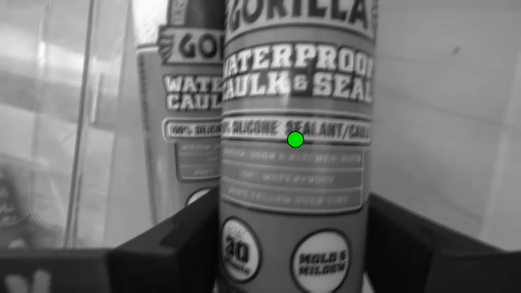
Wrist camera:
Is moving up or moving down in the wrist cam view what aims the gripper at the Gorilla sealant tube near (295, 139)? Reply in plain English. To be aimed dead at the Gorilla sealant tube near (295, 139), I should move in my camera view up.
